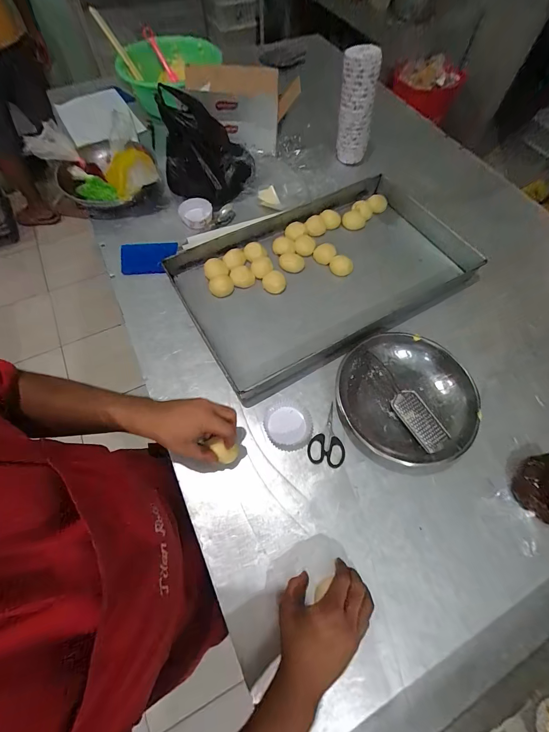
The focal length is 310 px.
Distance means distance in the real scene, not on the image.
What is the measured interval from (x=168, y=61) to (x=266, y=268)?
0.757 m

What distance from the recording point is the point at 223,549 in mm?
476

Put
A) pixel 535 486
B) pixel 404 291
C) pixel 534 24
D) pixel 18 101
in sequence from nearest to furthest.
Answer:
1. pixel 535 486
2. pixel 404 291
3. pixel 18 101
4. pixel 534 24

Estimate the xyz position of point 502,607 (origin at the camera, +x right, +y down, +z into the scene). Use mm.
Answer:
(324, 342, 438)

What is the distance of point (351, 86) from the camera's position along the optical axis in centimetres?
68.3

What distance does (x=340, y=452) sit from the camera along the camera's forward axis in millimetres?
536

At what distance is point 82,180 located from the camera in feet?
2.424

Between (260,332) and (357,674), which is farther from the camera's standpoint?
(260,332)

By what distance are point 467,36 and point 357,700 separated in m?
2.521

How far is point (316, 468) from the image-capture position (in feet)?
1.736

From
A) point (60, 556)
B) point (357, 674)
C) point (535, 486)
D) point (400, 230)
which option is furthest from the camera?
point (400, 230)

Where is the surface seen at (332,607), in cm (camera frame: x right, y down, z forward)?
(7.2, 29.8, 38.0)

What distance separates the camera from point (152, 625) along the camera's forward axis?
11.78 inches

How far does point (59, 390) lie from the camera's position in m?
0.395

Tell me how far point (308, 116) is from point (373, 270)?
46.9cm

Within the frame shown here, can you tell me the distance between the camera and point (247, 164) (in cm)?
74.7

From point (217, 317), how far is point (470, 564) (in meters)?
0.613

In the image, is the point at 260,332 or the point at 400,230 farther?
the point at 400,230

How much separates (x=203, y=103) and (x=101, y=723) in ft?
3.296

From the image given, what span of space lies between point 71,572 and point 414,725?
0.485 m

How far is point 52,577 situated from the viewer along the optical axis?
0.210 metres

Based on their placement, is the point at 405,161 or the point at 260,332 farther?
the point at 405,161

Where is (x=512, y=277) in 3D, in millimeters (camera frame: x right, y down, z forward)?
(528, -197, 684)
